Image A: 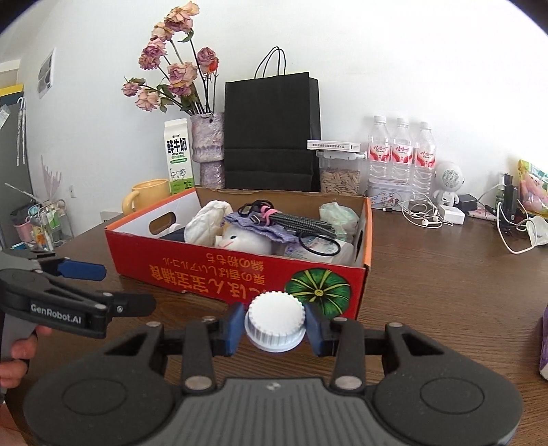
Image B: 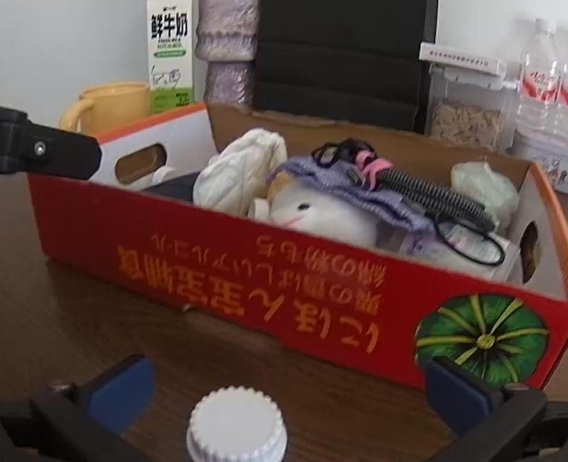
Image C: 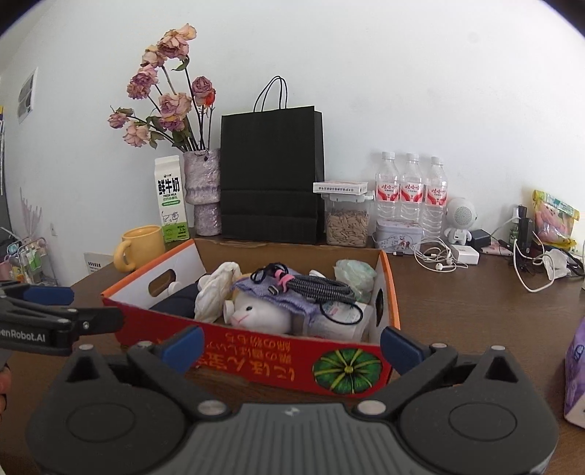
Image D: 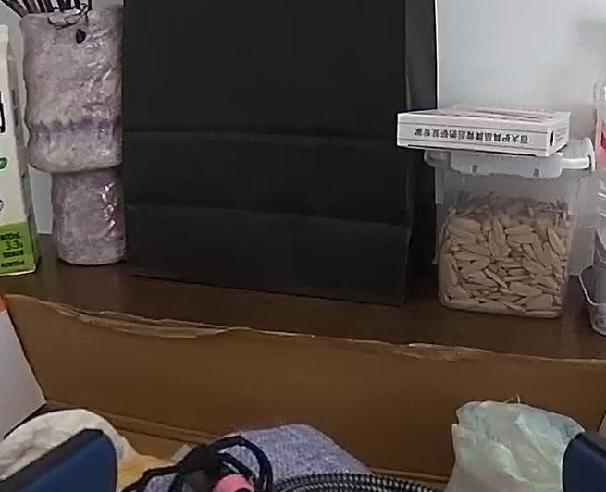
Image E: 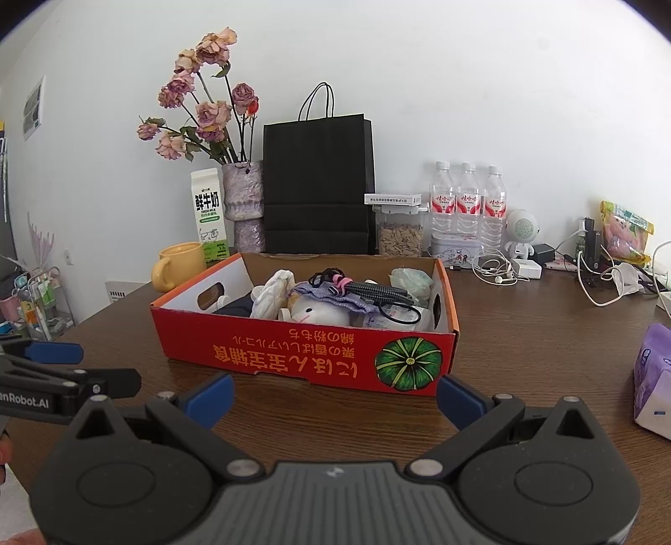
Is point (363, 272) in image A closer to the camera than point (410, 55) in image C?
Yes
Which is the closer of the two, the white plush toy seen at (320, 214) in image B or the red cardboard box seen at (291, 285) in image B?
red cardboard box
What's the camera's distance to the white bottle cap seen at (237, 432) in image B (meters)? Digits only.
0.152
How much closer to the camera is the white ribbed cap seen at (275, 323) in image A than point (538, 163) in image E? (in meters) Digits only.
0.454
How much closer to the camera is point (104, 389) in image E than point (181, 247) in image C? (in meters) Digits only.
0.290
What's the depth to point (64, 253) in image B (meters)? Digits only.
0.269
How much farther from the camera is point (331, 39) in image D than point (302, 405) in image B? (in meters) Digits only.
0.297
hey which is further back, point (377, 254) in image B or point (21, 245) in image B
point (21, 245) in image B
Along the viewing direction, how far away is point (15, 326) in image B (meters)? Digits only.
0.218
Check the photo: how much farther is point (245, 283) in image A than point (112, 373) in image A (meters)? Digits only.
0.184
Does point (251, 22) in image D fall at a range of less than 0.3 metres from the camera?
No
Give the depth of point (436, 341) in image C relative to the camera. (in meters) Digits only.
0.293
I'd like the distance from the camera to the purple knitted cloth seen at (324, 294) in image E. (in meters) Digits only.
0.322
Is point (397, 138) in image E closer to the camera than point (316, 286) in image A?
No
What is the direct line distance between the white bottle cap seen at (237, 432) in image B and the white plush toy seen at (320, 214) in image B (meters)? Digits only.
0.121
